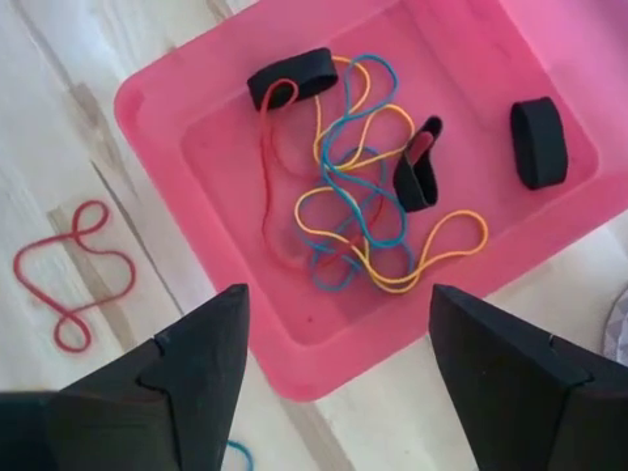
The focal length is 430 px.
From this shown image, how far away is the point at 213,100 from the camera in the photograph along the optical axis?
278 mm

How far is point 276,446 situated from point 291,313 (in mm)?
85

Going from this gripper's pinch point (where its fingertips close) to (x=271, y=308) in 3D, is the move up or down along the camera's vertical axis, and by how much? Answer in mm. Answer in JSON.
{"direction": "down", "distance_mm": 28}

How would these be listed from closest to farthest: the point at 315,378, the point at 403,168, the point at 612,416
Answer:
1. the point at 612,416
2. the point at 315,378
3. the point at 403,168

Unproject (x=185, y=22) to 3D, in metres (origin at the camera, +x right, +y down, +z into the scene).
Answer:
(-0.088, -0.145, 0.286)

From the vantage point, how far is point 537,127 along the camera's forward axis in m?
0.259

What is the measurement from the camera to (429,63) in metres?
0.283

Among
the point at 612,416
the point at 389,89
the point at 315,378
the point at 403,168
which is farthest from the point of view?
the point at 389,89

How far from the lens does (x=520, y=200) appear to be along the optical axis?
0.276 meters

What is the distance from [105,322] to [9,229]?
90 mm

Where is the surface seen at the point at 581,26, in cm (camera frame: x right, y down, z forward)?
(17.9, -13.9, 28.3)

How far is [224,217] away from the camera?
0.912ft

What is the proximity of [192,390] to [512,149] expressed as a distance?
10.69 inches

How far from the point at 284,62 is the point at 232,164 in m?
0.072

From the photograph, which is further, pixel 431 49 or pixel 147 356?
pixel 431 49

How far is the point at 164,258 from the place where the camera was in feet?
0.909

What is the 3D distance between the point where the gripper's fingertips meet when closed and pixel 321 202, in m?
0.173

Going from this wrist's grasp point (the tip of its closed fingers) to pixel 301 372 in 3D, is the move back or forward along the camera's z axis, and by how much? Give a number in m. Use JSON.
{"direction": "forward", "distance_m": 0.146}

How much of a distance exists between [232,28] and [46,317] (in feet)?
0.710

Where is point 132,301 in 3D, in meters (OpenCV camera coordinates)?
(-0.118, 0.043, 0.275)

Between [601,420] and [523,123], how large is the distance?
24.7 cm

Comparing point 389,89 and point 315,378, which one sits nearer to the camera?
point 315,378

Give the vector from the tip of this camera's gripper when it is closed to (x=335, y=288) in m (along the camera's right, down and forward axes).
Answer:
(0.005, 0.016, 0.164)

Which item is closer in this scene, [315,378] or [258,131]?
[315,378]

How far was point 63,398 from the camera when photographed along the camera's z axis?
0.118 feet

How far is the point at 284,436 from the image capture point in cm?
27.0

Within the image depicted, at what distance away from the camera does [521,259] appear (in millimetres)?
244
